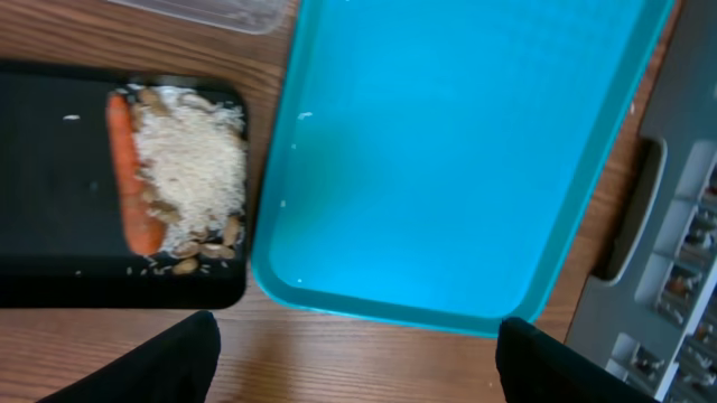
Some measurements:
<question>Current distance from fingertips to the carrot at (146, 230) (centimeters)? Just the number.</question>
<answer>25.6</answer>
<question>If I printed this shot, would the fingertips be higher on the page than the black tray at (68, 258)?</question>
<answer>no</answer>
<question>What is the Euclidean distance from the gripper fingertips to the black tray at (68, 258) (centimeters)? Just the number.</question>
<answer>33.3</answer>
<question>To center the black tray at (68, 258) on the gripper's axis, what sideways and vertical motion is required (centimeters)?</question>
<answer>25.2 left, 10.9 down</answer>
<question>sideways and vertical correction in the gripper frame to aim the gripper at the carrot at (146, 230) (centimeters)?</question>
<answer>16.9 left, 7.4 down</answer>
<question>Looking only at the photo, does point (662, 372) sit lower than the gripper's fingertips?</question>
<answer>yes</answer>
